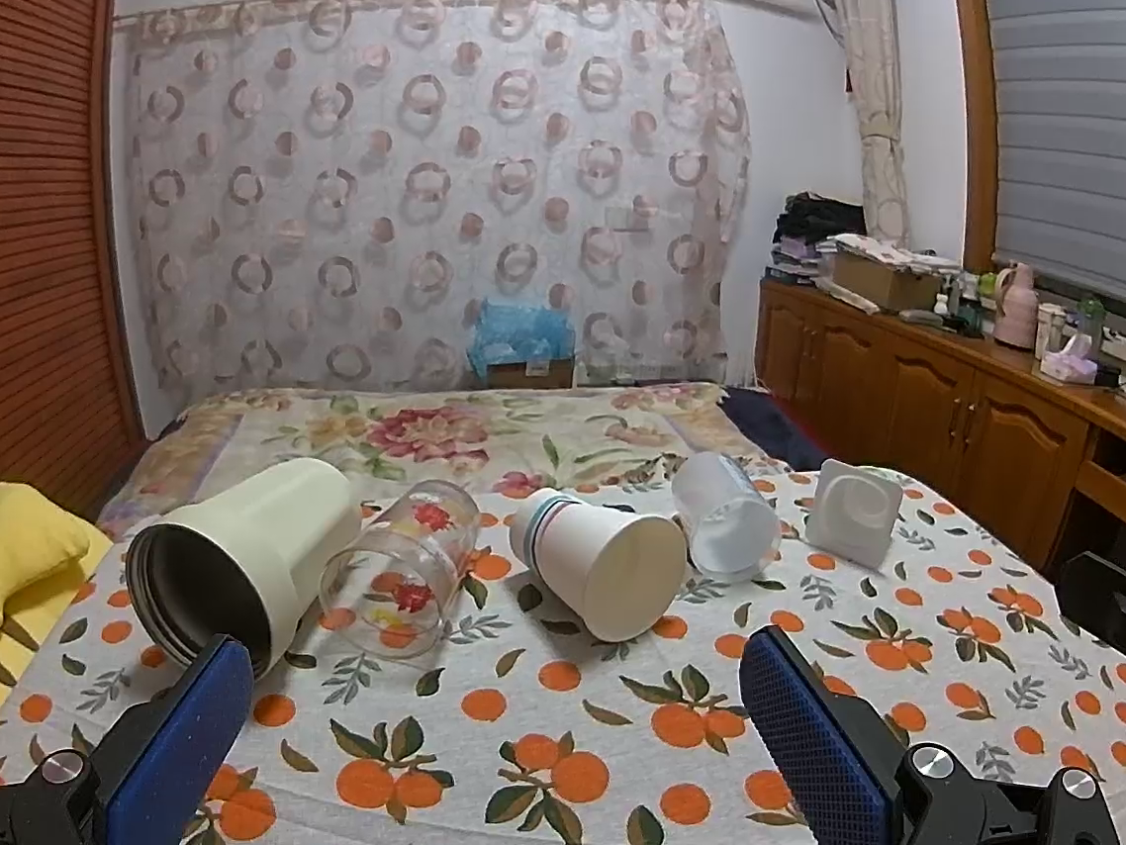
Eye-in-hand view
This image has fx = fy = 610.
Packing a shelf left to right in the order shown in the photo, does the translucent plastic cup at pixel (386,594) go in before or after the white paper cup at pixel (616,567)? Answer in JSON. -> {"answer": "before"}
From the camera's view, which way should the white paper cup at pixel (616,567) not be slid if it is meant to get closer to the translucent plastic cup at pixel (386,594) sideways: left or right? Answer in JSON. -> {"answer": "right"}
